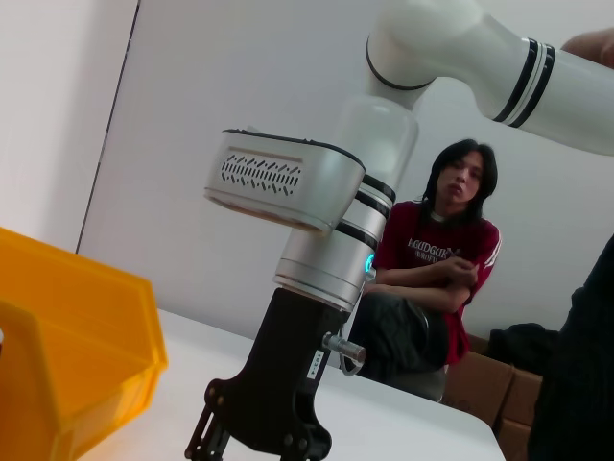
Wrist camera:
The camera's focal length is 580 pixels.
What depth does the camera see the yellow-orange bin at (78,356) at (m)? Roughly is fine. Digits only. Answer: 0.5
What depth does the camera see the spot at (556,237) at (m)? Roughly is fine. Digits only. Answer: 2.7
What depth does the camera see the spot at (506,142) at (m)? Roughly is fine. Digits only. Answer: 2.7
What depth does the camera see the spot at (465,132) at (m)? Roughly is fine. Digits only. Answer: 2.7
What depth does the camera see the spot at (538,314) at (m)? Roughly is fine. Digits only. Answer: 2.8
What depth does the camera see the spot at (464,404) at (m)? Roughly is fine. Digits only. Answer: 2.5
